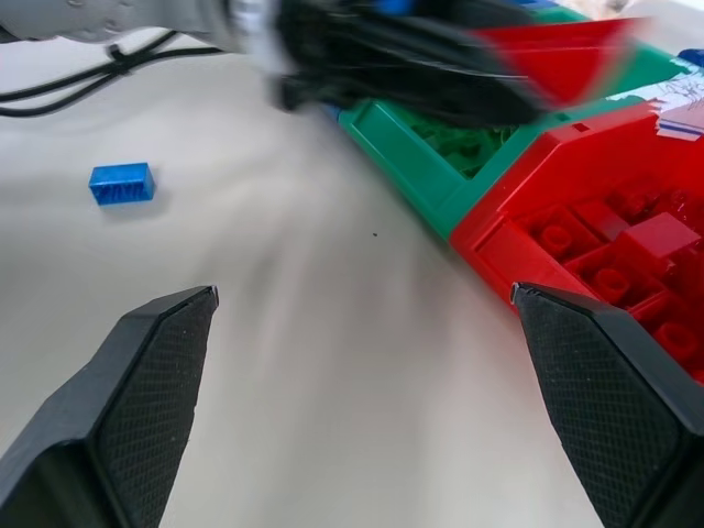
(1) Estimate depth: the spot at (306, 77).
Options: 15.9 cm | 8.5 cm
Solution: 15.9 cm
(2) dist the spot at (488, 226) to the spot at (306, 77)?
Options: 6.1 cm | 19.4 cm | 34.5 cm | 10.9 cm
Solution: 10.9 cm
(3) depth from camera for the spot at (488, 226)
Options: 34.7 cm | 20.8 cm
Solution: 20.8 cm
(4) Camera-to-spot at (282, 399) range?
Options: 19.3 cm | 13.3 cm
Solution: 19.3 cm
